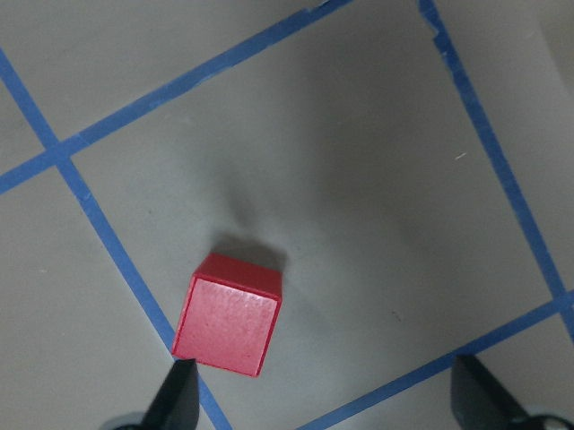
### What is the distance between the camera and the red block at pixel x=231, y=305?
Its depth is about 22.0 cm.

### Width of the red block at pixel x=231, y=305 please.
I'd say 4.9 cm.

